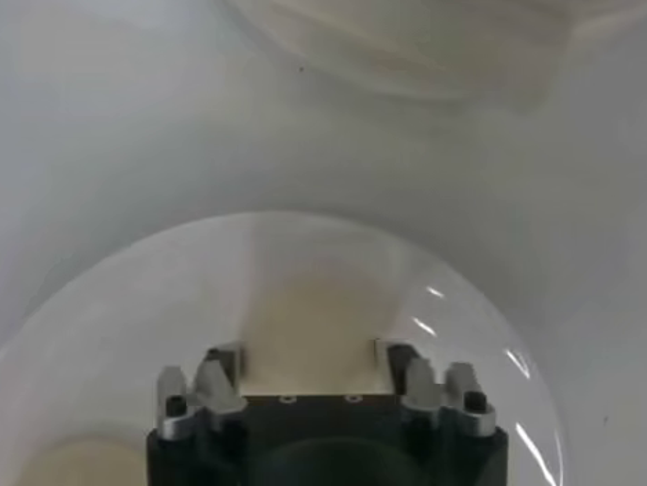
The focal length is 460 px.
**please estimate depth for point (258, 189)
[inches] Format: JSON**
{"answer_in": 9.4}

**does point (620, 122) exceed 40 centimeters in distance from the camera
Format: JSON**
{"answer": false}

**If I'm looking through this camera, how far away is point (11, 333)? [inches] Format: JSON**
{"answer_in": 8.5}

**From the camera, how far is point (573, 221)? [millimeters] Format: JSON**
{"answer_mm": 272}

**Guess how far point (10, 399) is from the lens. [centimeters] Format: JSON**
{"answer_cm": 20.4}

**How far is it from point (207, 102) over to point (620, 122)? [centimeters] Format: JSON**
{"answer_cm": 23.6}

